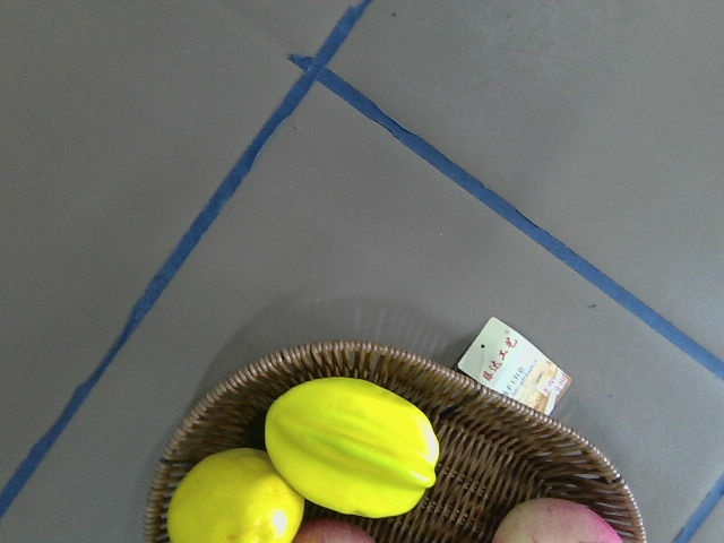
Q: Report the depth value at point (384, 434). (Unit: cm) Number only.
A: 27.9
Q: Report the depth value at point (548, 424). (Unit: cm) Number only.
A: 31.2
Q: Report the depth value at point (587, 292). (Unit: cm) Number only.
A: 35.4
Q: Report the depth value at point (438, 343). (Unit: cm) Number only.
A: 35.1
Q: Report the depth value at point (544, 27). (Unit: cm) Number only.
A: 34.0
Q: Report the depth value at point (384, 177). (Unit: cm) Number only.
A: 34.1
